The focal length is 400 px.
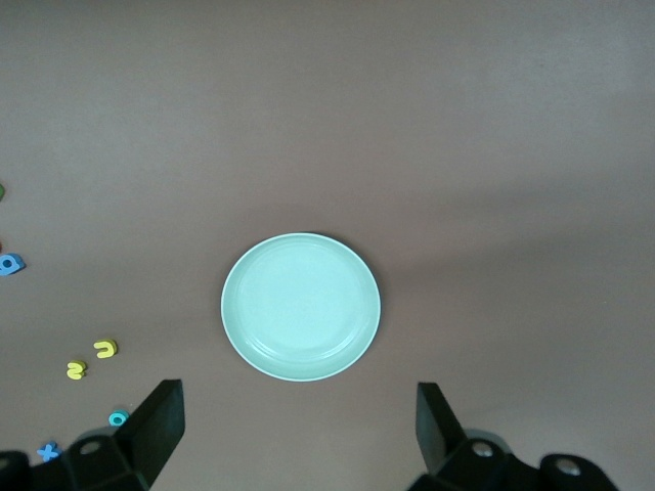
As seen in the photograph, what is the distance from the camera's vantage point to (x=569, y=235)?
1.635 ft

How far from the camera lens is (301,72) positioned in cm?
45.2

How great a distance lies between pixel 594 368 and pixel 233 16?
0.642 m

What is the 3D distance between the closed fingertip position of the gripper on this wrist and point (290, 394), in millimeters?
414

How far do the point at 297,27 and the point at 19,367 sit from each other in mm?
574

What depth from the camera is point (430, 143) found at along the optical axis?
47.1 centimetres

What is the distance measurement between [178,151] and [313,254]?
20.4cm

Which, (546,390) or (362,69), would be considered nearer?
(362,69)

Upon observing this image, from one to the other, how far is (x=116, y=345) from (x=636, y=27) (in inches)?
29.26

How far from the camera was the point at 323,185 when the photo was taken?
0.482 metres

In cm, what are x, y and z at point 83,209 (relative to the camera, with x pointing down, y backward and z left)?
(-4.7, -48.7, 30.6)

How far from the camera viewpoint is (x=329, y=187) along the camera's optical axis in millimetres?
483

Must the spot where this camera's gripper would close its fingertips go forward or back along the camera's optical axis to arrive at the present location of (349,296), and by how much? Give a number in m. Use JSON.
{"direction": "forward", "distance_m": 0.346}

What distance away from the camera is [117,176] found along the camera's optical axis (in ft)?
1.568

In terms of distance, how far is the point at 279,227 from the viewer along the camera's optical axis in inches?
19.45

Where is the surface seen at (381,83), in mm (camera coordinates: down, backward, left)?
(-189, -455, -59)

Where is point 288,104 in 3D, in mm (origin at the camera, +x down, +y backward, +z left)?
(-166, -460, 49)

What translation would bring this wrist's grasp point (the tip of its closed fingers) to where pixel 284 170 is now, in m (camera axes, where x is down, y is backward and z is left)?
(-0.152, -0.314, 0.045)

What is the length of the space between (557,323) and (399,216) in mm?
261

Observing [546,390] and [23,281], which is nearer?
[23,281]

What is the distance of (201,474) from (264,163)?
463mm

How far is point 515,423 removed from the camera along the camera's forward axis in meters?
0.560

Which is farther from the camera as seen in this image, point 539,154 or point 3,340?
point 3,340

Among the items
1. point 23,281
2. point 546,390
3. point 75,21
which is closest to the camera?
point 75,21

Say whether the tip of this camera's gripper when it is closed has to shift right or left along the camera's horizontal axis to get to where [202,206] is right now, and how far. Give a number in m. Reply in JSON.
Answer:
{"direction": "left", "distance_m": 0.147}

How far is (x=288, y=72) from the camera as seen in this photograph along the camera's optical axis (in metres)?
0.452

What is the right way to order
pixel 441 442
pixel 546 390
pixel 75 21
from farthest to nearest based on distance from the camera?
pixel 546 390, pixel 75 21, pixel 441 442
